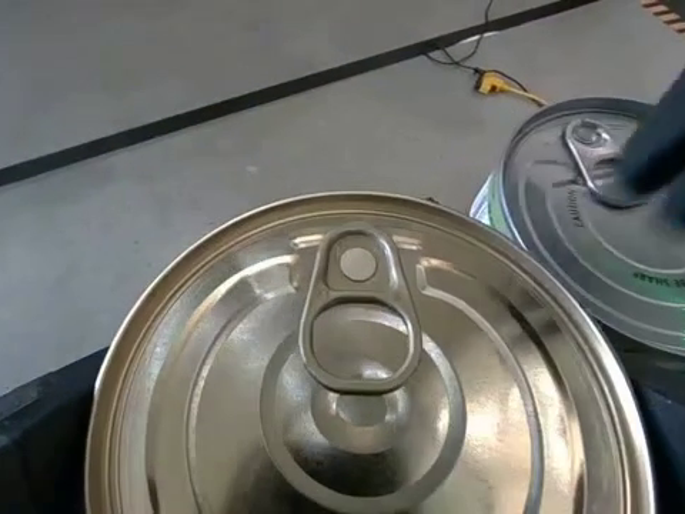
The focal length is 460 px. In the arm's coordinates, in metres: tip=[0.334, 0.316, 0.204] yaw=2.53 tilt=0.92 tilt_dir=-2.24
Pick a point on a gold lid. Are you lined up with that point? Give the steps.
Gold lid: pixel (364, 356)
Spot straight below the gripper: (352, 343)
Offset right in the picture ~ -0.001 m
Offset up in the picture ~ -0.012 m
Picture right, in the arm's axes = (cos(yaw), sin(yaw)) = (cos(2.53), sin(2.53)) = (-0.819, 0.574)
Picture up, in the arm's axes = (-sin(yaw), cos(yaw)) = (-0.574, -0.819)
Move = offset right * picture right + offset up * picture up = -0.001 * (-0.819, 0.574) + (-0.012) * (-0.574, -0.819) = (0.008, 0.009) m
Target = tip + move = (0.334, 0.316) + (0.008, 0.009) = (0.342, 0.325) m
Distance to move = sqrt(0.008**2 + 0.009**2) = 0.012 m
Lined up (within 0.02 m)? 0.012 < 0.02, so yes
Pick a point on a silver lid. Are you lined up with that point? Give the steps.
Silver lid: pixel (634, 227)
Spot straight below the gripper: (352, 343)
Offset right in the picture ~ 0.083 m
Offset up in the picture ~ 0.035 m
Picture right, in the arm's axes = (cos(yaw), sin(yaw)) = (cos(2.53), sin(2.53)) = (-0.819, 0.574)
Picture up, in the arm's axes = (-sin(yaw), cos(yaw)) = (-0.574, -0.819)
Move = offset right * picture right + offset up * picture up = 0.083 * (-0.819, 0.574) + 0.035 * (-0.574, -0.819) = (-0.088, 0.019) m
Target = tip + move = (0.334, 0.316) + (-0.088, 0.019) = (0.246, 0.335) m
Distance to move = sqrt((-0.088)**2 + 0.019**2) = 0.090 m
Lined up (within 0.02 m)? 0.090 >= 0.02, so no
